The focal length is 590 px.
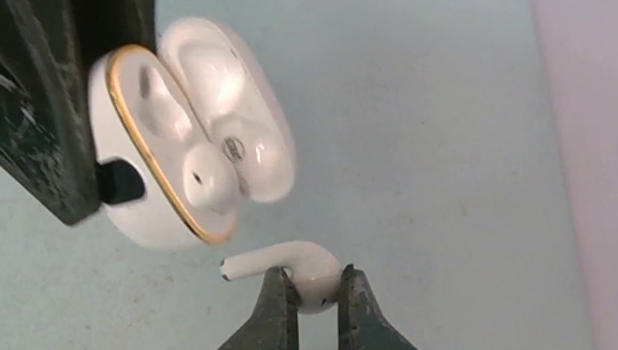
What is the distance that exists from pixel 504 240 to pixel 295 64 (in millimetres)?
293

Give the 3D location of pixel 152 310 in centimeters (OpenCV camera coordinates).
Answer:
(-10.7, 9.3, 40.4)

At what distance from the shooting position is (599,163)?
0.65 m

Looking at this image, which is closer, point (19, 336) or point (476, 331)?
point (19, 336)

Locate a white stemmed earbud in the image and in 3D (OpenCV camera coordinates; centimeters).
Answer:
(291, 265), at (-0.4, 2.2, 14.2)

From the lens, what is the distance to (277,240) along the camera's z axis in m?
0.47

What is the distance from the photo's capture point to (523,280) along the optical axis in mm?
623

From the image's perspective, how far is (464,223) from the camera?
1.917 ft

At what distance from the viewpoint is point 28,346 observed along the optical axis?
358 millimetres

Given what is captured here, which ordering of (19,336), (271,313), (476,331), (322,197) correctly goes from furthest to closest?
(476,331)
(322,197)
(19,336)
(271,313)

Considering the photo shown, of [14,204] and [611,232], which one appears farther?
[611,232]

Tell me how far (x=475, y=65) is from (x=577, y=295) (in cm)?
29.2

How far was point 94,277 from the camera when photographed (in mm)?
386

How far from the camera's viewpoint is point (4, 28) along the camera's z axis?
0.12 m

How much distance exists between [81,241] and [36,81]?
27.8 centimetres

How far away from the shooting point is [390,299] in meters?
0.52

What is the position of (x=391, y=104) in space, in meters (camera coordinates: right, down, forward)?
(0.077, -0.065, 0.551)

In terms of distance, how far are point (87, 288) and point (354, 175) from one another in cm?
23.8
